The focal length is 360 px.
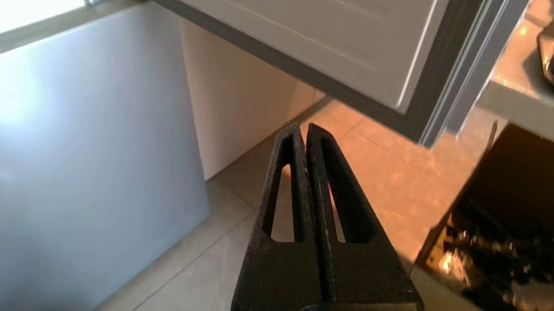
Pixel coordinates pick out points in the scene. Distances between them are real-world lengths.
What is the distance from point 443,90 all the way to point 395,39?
69 mm

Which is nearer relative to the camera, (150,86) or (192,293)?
(150,86)

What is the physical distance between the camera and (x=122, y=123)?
0.754m

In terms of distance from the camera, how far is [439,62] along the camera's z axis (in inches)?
13.20

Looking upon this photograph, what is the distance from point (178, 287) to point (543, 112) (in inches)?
40.46

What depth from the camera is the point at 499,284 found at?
1074 millimetres

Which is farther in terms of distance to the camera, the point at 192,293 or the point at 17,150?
the point at 192,293

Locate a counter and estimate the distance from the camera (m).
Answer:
[537,107], 0.408 m

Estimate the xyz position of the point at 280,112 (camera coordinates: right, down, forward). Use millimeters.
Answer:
(10, -171, 1393)

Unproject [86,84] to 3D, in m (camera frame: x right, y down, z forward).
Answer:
(-0.355, -0.132, 0.650)

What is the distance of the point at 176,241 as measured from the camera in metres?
1.166

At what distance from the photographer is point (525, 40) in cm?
48.1

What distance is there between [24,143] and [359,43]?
0.597 meters

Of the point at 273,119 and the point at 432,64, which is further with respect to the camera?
the point at 273,119

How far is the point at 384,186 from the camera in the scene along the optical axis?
4.619ft

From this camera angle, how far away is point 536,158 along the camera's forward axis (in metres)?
1.073

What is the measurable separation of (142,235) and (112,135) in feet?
1.232

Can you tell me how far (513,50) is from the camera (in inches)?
18.33
